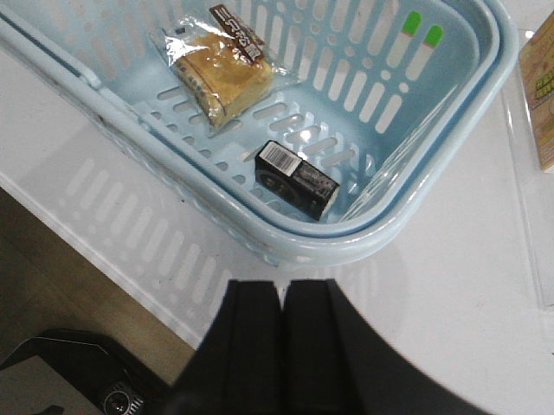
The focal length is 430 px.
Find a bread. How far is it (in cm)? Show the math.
Position in the image: (226, 82)
Edge pixels: (200, 36), (248, 106)
Apparent size = √((248 − 200)² + (106 − 36)²) = 85 px
Real size ≈ 7.8 cm
Depth = focal length × real size ÷ apparent size = 430 × 7.8 ÷ 85 = 39.5 cm
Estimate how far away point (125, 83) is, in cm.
43.4
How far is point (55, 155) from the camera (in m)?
0.41
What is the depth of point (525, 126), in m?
0.47
